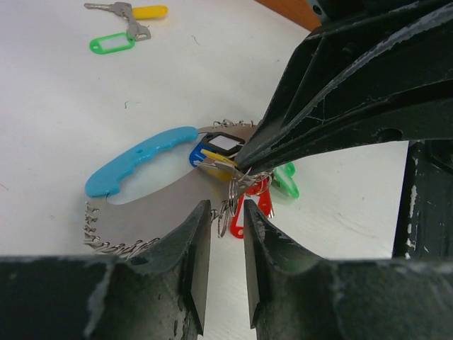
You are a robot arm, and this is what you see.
What's the distance between the gripper's fingertips and the red-tagged key seen at (263,201)?
(A) 2 cm
(B) 10 cm
(C) 4 cm
(D) 1 cm
(B) 10 cm
Distance the end effector must still advance to draw even with the yellow-tagged key seen at (150,12)?
(A) 17 cm
(B) 47 cm
(C) 28 cm
(D) 80 cm
(C) 28 cm
How far in the gripper's pointing direction does the green tag seen at (120,42) lie beyond the fingertips?
(A) 22 cm
(B) 47 cm
(A) 22 cm
Distance of the green-tagged key seen at (284,173) from the gripper fingertips?
(A) 13 cm
(B) 19 cm
(A) 13 cm
